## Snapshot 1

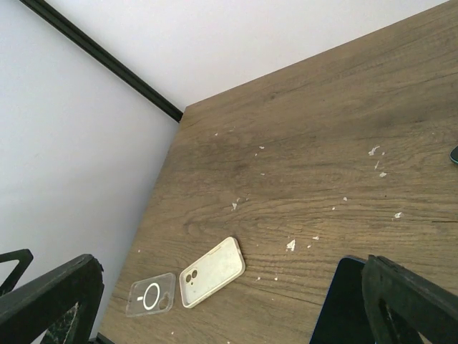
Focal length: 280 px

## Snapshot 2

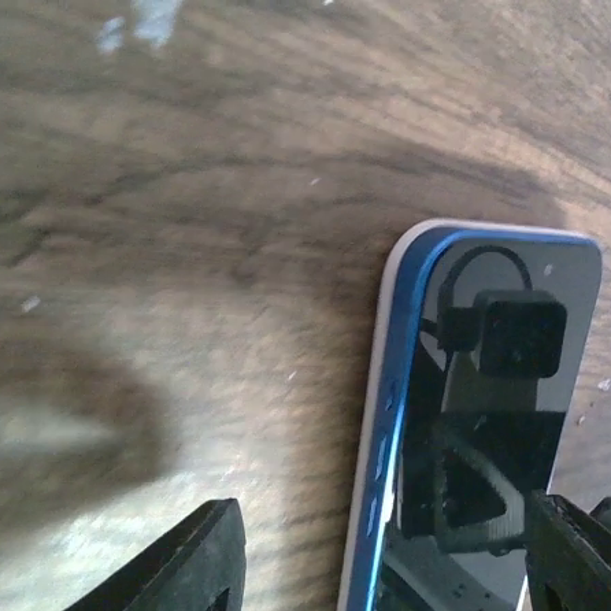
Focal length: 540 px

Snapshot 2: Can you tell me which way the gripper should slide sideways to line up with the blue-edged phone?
Right.
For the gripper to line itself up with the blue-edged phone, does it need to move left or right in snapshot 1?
Right.
